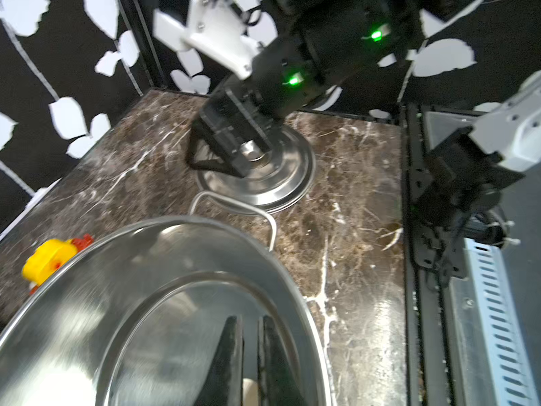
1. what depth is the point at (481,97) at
562 mm
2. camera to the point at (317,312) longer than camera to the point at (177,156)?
no
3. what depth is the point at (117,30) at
565 mm
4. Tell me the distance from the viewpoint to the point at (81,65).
497 mm
